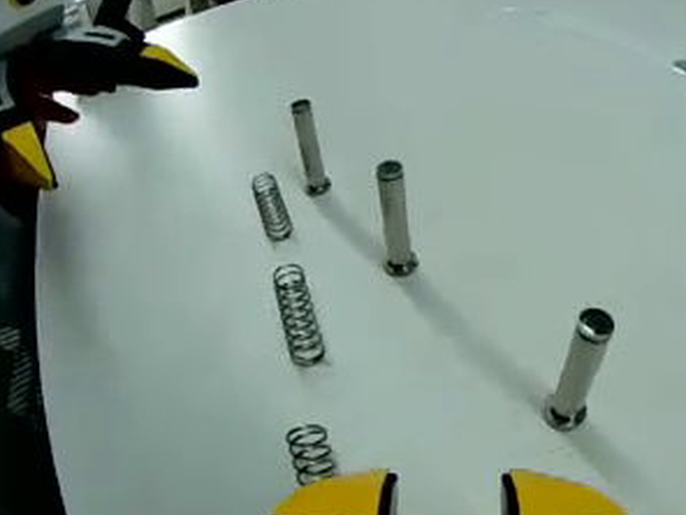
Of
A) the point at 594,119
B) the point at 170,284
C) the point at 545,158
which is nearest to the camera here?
the point at 170,284

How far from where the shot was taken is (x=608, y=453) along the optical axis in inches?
5.91

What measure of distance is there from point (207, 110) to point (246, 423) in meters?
0.315

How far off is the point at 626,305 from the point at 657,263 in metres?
0.037

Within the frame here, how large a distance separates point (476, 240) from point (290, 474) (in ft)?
0.482

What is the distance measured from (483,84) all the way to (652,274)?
234mm

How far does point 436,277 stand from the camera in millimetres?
231

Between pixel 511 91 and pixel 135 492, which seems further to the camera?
pixel 511 91

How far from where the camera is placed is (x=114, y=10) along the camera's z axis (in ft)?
1.846

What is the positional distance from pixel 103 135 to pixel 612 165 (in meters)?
0.446

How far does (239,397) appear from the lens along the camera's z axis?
7.92 inches

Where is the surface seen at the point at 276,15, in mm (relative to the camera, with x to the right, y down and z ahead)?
(-109, -342, 641)

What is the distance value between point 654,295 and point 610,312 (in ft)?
0.086

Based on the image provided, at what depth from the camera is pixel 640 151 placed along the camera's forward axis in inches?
11.04

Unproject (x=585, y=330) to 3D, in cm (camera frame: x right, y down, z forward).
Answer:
(6.9, 2.2, 12.8)

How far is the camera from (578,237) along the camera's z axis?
0.233 metres

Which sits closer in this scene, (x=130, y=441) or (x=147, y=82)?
(x=130, y=441)

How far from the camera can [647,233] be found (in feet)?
0.740

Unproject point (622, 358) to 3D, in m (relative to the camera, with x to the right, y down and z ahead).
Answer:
(0.115, 0.044, 0.178)

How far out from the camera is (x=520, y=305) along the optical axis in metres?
0.209

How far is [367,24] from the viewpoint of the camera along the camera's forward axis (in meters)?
0.539

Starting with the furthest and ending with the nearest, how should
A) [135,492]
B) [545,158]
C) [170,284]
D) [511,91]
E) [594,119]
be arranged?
[511,91] > [594,119] > [545,158] > [170,284] > [135,492]

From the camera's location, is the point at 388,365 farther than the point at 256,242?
No
